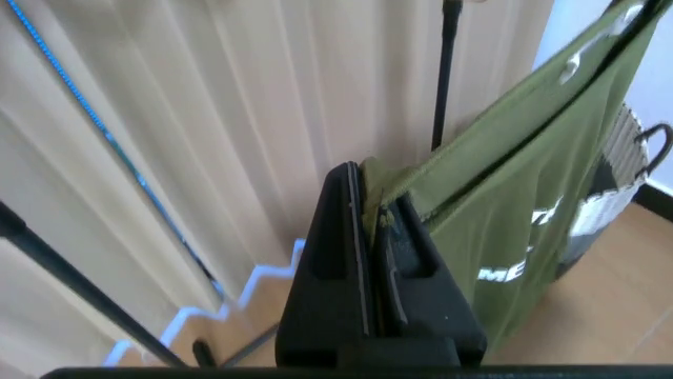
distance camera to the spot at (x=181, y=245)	0.856 m
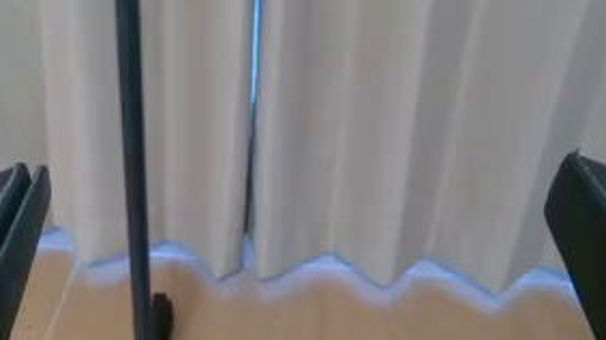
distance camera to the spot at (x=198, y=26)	0.911 m
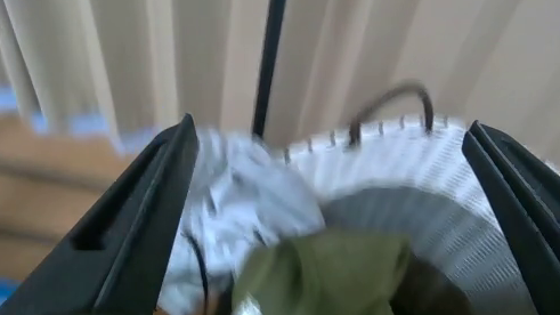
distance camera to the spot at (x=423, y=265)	0.700 m
